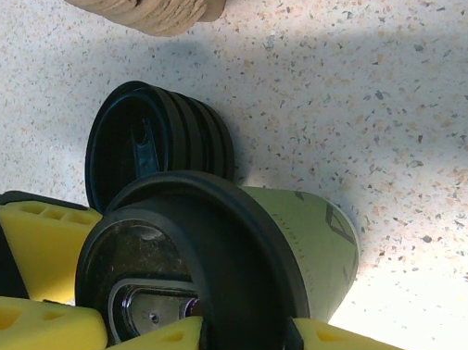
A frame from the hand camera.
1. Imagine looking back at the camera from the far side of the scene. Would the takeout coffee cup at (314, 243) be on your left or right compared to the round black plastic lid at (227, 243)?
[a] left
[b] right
a
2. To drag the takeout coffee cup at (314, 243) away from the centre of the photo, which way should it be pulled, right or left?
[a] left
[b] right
b
